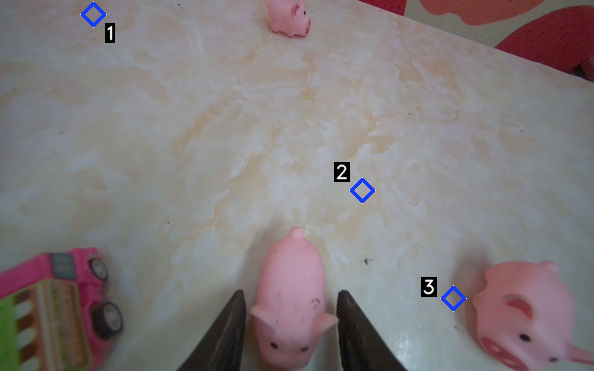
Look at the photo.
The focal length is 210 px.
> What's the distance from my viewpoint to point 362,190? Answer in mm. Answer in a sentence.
The depth is 141 mm.
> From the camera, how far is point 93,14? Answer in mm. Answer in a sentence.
Point 93,14 sits about 209 mm away.
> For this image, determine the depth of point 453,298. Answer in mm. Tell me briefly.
Depth: 113 mm.
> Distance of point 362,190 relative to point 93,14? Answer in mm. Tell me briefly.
305 mm
